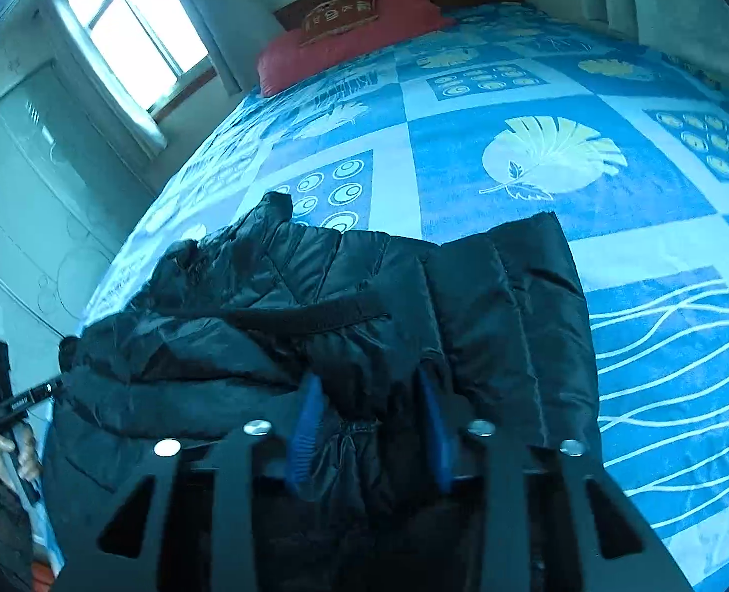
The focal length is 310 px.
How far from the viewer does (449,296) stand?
136 millimetres

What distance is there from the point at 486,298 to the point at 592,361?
5.5 centimetres

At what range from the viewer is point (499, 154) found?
0.23 m

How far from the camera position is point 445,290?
0.14m

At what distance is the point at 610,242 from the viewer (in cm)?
14.5

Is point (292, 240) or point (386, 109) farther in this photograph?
point (386, 109)

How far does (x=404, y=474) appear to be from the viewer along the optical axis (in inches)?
4.25

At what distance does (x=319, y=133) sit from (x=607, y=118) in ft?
1.31

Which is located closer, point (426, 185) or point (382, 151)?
point (426, 185)

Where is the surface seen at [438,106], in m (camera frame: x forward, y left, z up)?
(0.331, -0.093, 0.243)

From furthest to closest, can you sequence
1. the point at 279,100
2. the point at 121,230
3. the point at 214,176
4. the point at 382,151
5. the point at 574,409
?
1. the point at 121,230
2. the point at 279,100
3. the point at 214,176
4. the point at 382,151
5. the point at 574,409

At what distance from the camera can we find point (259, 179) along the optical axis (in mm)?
420

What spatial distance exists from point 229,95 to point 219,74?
0.500 feet

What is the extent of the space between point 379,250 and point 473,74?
15.64 inches

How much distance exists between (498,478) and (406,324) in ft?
0.28

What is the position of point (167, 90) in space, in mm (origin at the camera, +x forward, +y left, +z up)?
(1445, 1395, 1434)

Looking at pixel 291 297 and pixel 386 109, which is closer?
pixel 291 297

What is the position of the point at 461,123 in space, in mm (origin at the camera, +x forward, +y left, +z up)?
(286, -105, 190)

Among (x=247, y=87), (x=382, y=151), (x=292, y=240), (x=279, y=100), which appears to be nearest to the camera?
(x=292, y=240)

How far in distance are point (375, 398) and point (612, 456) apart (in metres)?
0.12

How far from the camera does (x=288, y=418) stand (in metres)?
0.08

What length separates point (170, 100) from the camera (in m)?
1.43

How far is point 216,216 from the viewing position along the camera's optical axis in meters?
0.41
